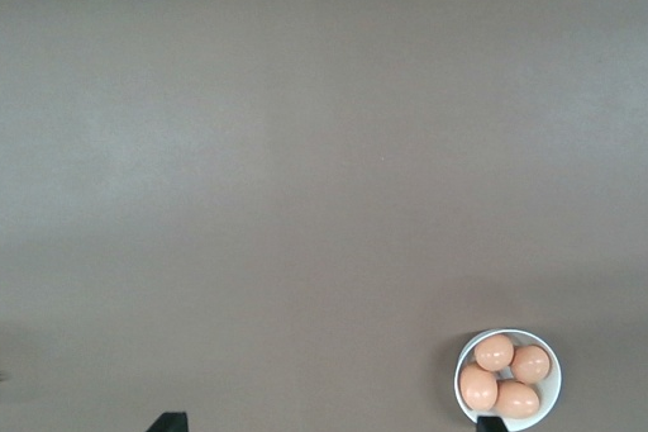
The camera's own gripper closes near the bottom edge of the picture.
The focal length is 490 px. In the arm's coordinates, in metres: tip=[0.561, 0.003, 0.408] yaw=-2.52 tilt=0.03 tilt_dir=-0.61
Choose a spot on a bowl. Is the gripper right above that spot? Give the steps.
Bowl: at (547, 388)
Spot straight below the gripper: (359, 267)
Error right in the picture: about 0.206 m
Error up in the picture: about -0.132 m
Picture right, in the arm's axes = (cos(yaw), sin(yaw)) = (cos(-2.52), sin(-2.52)) = (-0.813, -0.582)
Picture up, in the arm's axes = (-sin(yaw), cos(yaw)) = (0.582, -0.813)
Move = error right * picture right + error up * picture up = 0.206 * (-0.813, -0.582) + (-0.132) * (0.582, -0.813) = (-0.244, -0.013) m
New position = tip + move = (0.561, 0.003) + (-0.244, -0.013) = (0.317, -0.010) m
Length of the move = sqrt((-0.244)^2 + (-0.013)^2) = 0.244 m
Lined up (within 0.02 m)? 0.244 >= 0.02, so no
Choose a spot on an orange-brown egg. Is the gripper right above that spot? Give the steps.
Orange-brown egg: at (494, 352)
Spot straight below the gripper: (359, 267)
Error right in the picture: about 0.144 m
Error up in the picture: about -0.087 m
Picture right, in the arm's axes = (cos(yaw), sin(yaw)) = (cos(-2.52), sin(-2.52)) = (-0.813, -0.582)
Picture up, in the arm's axes = (-sin(yaw), cos(yaw)) = (0.582, -0.813)
Move = error right * picture right + error up * picture up = 0.144 * (-0.813, -0.582) + (-0.087) * (0.582, -0.813) = (-0.168, -0.013) m
New position = tip + move = (0.561, 0.003) + (-0.168, -0.013) = (0.393, -0.010) m
Length of the move = sqrt((-0.168)^2 + (-0.013)^2) = 0.169 m
Lined up (within 0.02 m)? 0.169 >= 0.02, so no
